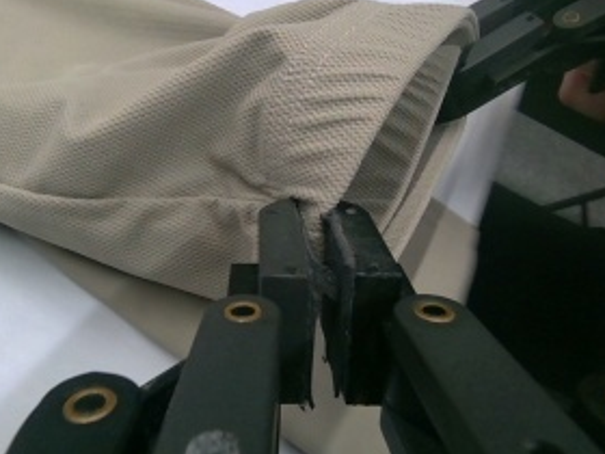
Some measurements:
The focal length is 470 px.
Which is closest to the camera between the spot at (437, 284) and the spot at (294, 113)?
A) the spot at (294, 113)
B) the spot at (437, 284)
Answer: A
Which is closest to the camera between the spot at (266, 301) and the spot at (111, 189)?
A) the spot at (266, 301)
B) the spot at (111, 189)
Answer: A
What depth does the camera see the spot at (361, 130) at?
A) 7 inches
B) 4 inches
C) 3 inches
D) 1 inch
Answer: B
